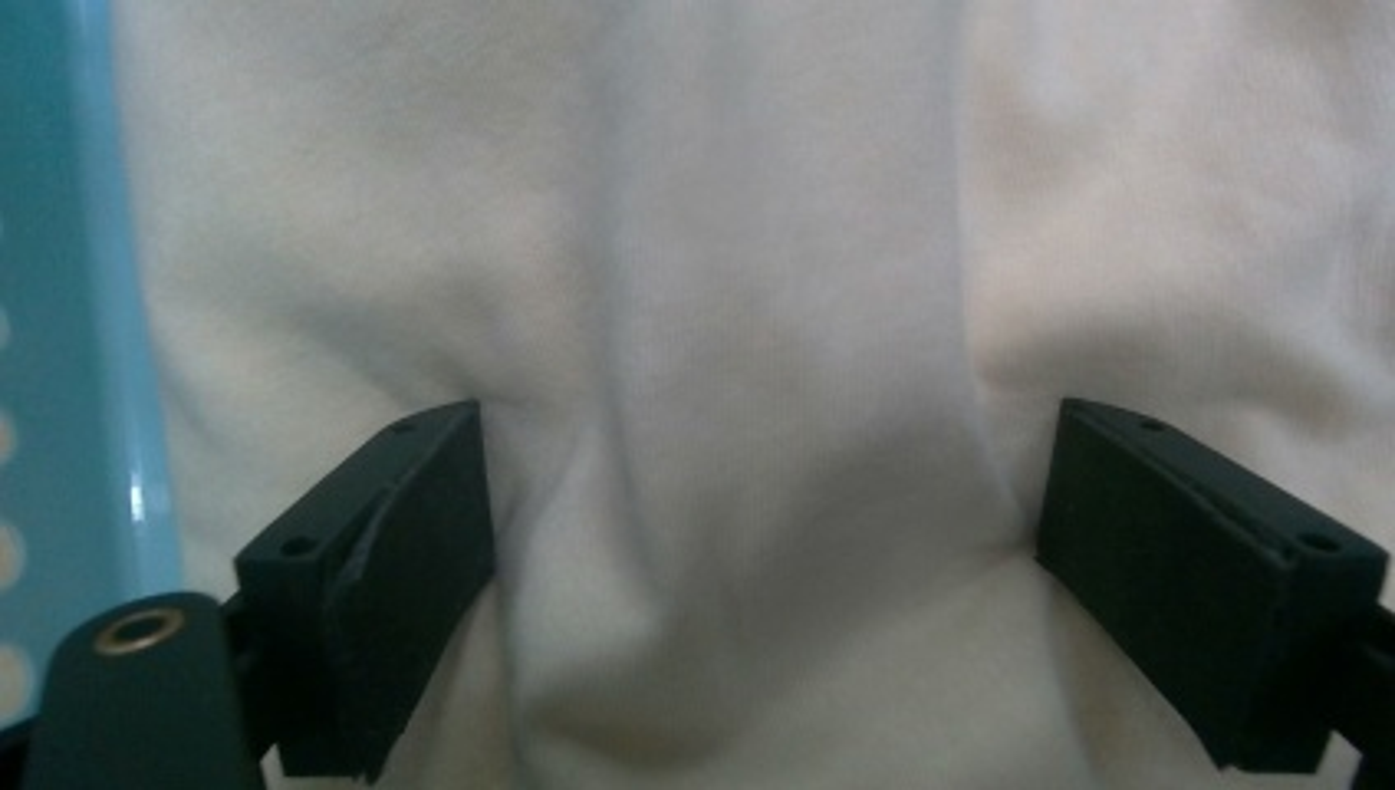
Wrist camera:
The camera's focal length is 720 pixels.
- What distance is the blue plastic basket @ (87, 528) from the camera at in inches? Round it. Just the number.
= 4
